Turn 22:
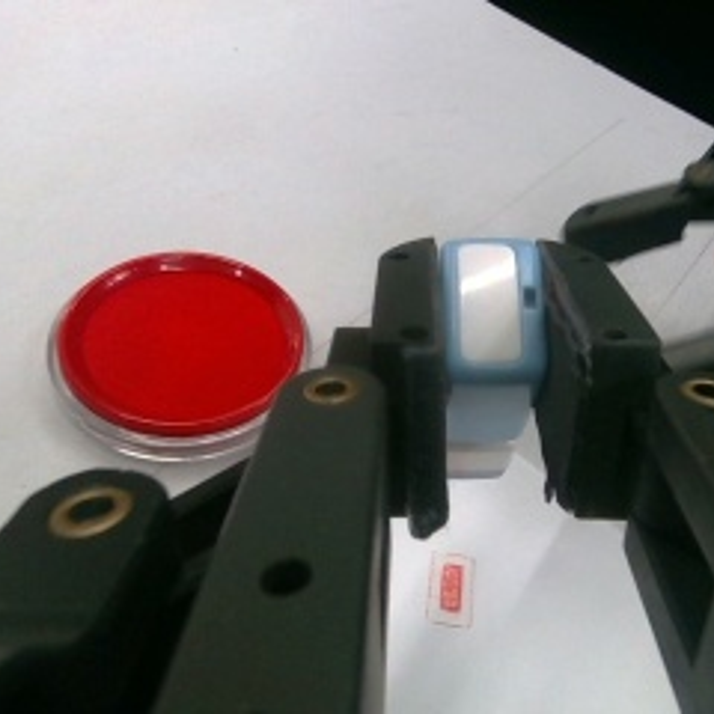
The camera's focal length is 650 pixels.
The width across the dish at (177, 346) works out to 74 millimetres.
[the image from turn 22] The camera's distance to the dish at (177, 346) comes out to 208 millimetres.
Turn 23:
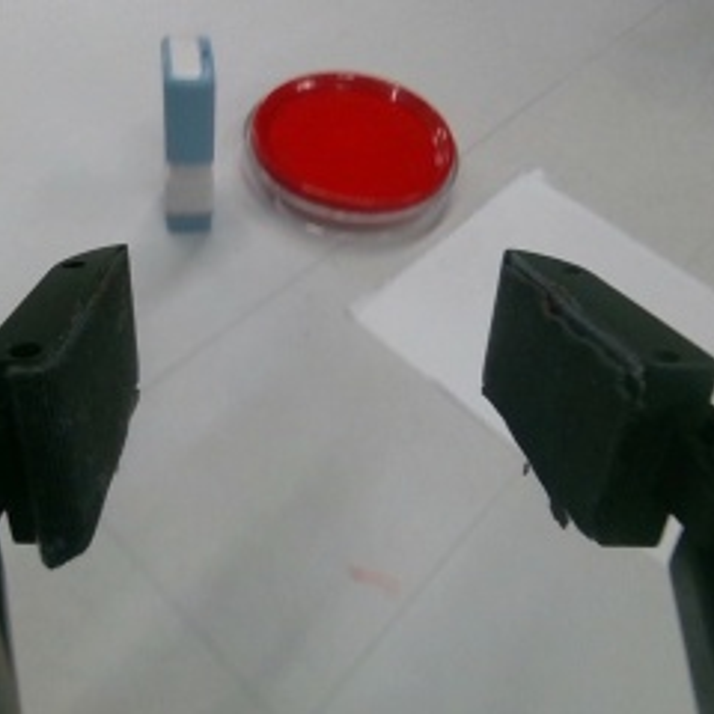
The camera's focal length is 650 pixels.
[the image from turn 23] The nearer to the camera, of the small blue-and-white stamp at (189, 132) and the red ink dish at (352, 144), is the small blue-and-white stamp.
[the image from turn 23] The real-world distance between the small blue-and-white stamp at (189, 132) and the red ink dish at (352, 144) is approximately 73 millimetres.
